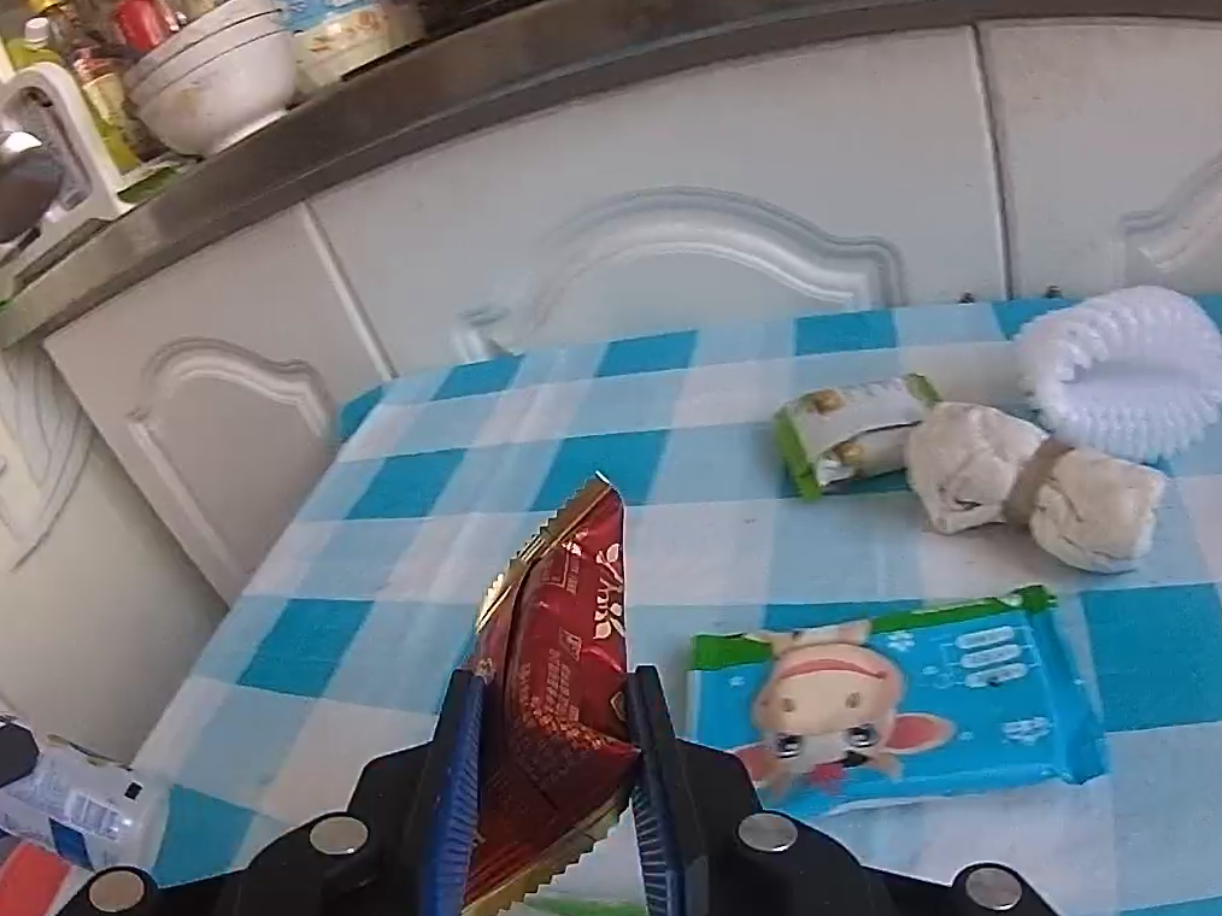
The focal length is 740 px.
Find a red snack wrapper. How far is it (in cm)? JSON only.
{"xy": [556, 761], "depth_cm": 10.5}
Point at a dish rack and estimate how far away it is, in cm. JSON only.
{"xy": [40, 97], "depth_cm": 42.3}
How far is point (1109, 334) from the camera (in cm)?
20.9
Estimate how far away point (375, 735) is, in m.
0.26
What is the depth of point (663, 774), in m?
0.09
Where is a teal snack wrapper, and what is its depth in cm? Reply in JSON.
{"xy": [923, 700], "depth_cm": 18.8}
